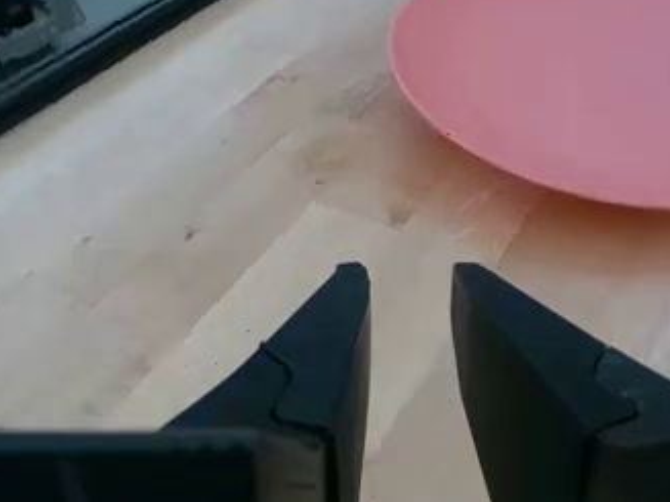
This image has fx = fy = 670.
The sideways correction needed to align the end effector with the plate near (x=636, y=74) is 152 mm right.
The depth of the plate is 383 mm.
